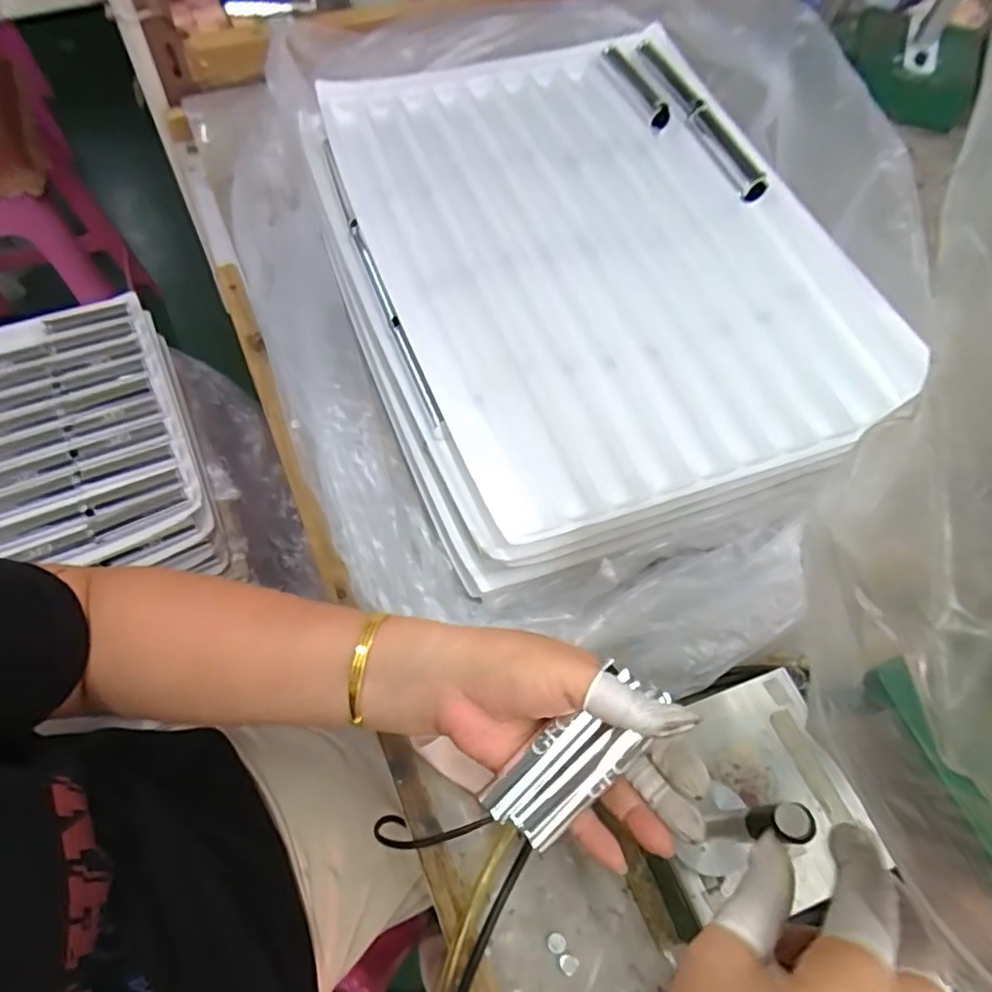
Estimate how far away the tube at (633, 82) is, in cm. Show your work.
Edges: (611, 45), (666, 126)
Physical size ≈ 8.2 cm
Size in pixels = √((666 - 611)² + (126 - 45)²) = 98 px
Focal length ≈ 620 px
Depth = focal length × physical size / size in pixels = 620 × 8.2 / 98 = 51.9 cm
